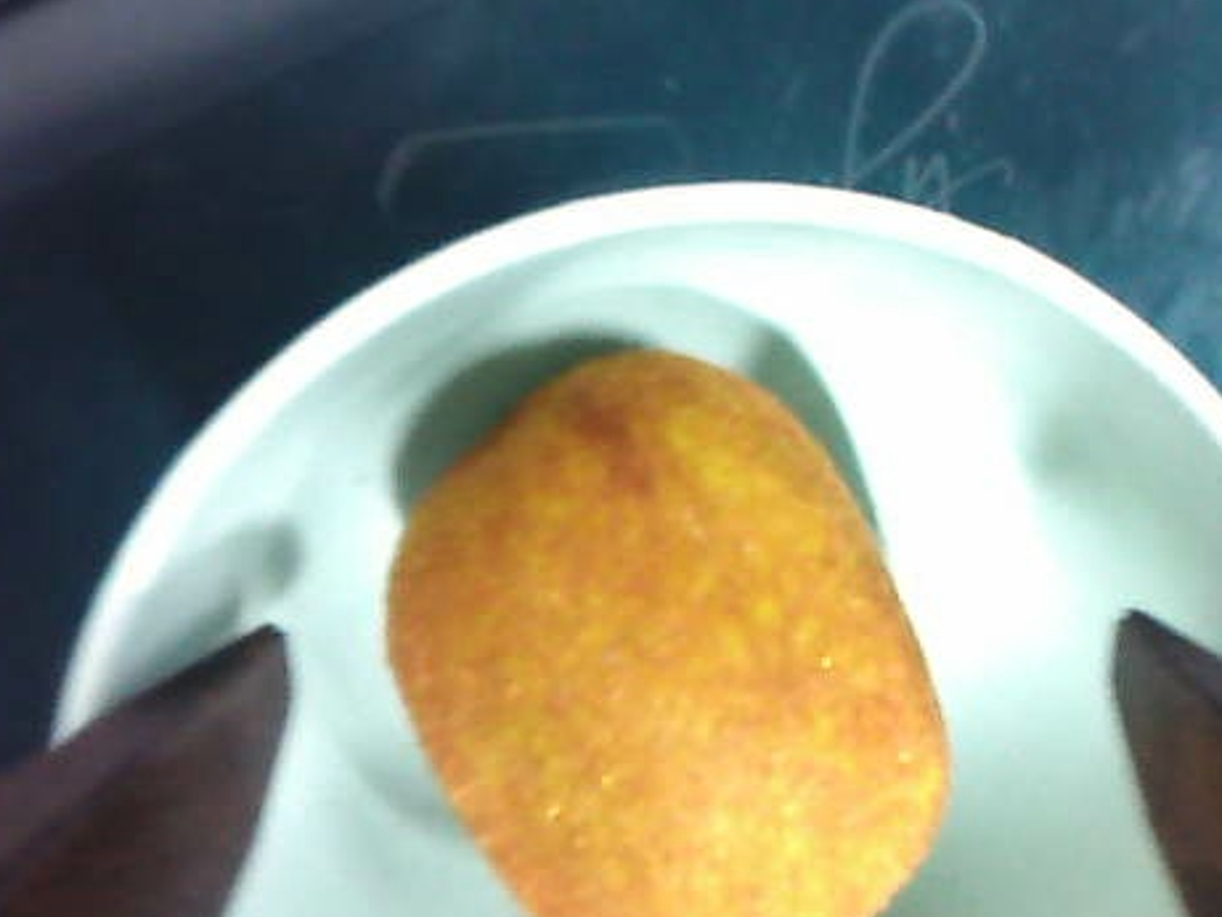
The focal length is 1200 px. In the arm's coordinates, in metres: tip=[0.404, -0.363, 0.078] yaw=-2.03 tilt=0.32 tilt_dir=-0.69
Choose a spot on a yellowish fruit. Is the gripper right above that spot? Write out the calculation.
Yellowish fruit: at (664, 663)
Where the gripper would land: (716, 651)
Error right in the picture ~ -0.006 m
Error up in the picture ~ -0.002 m
Picture right, in the arm's axes = (cos(yaw), sin(yaw)) = (cos(-2.03), sin(-2.03)) = (-0.443, -0.896)
Picture up, in the arm's axes = (-sin(yaw), cos(yaw)) = (0.896, -0.443)
Move = error right * picture right + error up * picture up = -0.006 * (-0.443, -0.896) + (-0.002) * (0.896, -0.443) = (0.001, 0.006) m
New position = tip + move = (0.404, -0.363) + (0.001, 0.006) = (0.405, -0.357) m
Length of the move = sqrt(0.001**2 + 0.006**2) = 0.006 m
Lined up (within 0.02 m)? 0.006 < 0.02, so yes
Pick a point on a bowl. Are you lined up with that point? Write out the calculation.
Bowl: at (1085, 494)
Where the gripper would land: (716, 651)
Error right in the picture ~ 0.048 m
Error up in the picture ~ 0.011 m
Picture right, in the arm's axes = (cos(yaw), sin(yaw)) = (cos(-2.03), sin(-2.03)) = (-0.443, -0.896)
Picture up, in the arm's axes = (-sin(yaw), cos(yaw)) = (0.896, -0.443)
Move = error right * picture right + error up * picture up = 0.048 * (-0.443, -0.896) + 0.011 * (0.896, -0.443) = (-0.011, -0.048) m
New position = tip + move = (0.404, -0.363) + (-0.011, -0.048) = (0.393, -0.411) m
Length of the move = sqrt((-0.011)**2 + (-0.048)**2) = 0.049 m
Lined up (within 0.02 m)? 0.049 >= 0.02, so no
